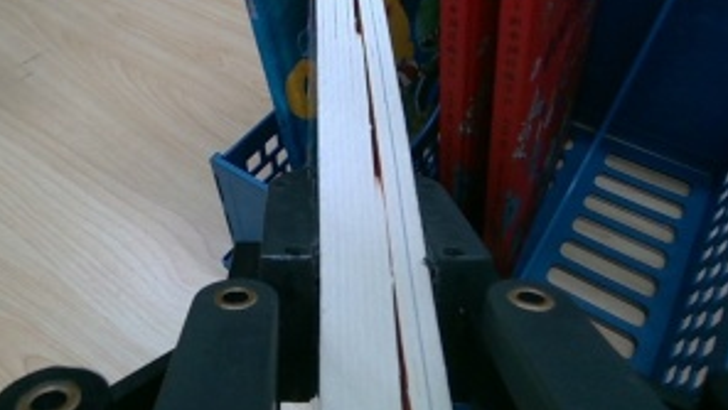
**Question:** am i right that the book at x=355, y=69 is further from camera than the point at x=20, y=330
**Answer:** No

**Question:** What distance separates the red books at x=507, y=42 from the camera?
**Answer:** 7.9 inches

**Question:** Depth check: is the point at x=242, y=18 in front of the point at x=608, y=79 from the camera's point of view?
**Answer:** No

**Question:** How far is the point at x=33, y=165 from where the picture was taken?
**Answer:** 15.6 inches

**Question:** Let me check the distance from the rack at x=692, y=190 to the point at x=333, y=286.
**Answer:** 15.8 inches

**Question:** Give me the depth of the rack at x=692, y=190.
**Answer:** 15.8 inches

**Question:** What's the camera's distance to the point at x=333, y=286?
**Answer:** 3.0 inches

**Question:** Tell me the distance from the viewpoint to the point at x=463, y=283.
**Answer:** 3.2 inches

